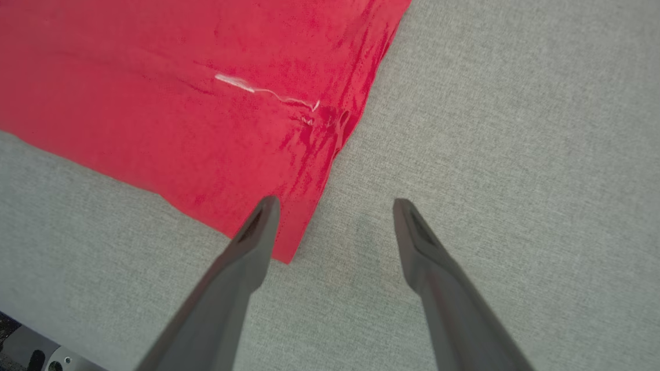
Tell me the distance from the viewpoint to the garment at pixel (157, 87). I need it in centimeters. Along the camera's viewing axis, the garment at pixel (157, 87) is 18.1 centimeters out.
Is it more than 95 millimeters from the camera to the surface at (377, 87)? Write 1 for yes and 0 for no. 1
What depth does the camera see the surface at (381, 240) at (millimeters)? The distance between the lens and the surface at (381, 240) is 180 millimeters.
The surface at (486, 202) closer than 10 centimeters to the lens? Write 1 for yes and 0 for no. 0
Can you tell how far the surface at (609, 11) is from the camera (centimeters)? From where the picture was taken, the surface at (609, 11) is about 19.1 centimeters away.
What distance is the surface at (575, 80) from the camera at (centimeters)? The estimated depth of the surface at (575, 80) from the camera is 18.5 centimeters.
